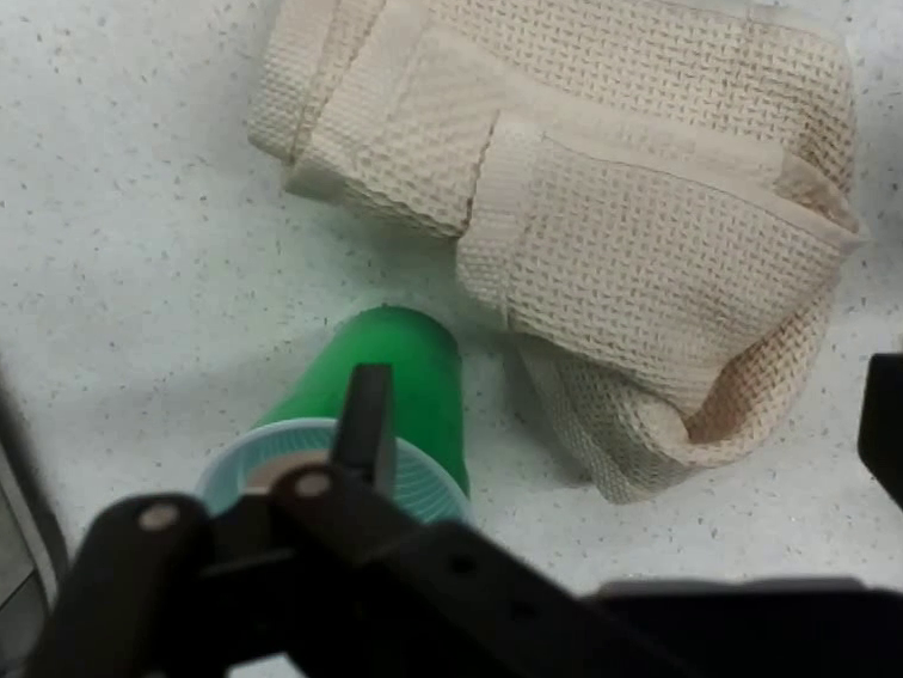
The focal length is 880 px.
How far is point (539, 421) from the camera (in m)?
0.383
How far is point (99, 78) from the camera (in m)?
0.343
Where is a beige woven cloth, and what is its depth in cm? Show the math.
Location: (582, 117)
Edges: (252, 138), (830, 291)
Size in pixels = sqrt((830 - 252)^2 + (291 - 138)^2) = 598 px
Physical size: about 21.3 cm
Distance from the camera = focal length * physical size / size in pixels = 880 * 21.3 / 598 = 31.3 cm
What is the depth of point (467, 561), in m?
0.092
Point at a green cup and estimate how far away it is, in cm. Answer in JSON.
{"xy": [391, 336], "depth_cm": 32.4}
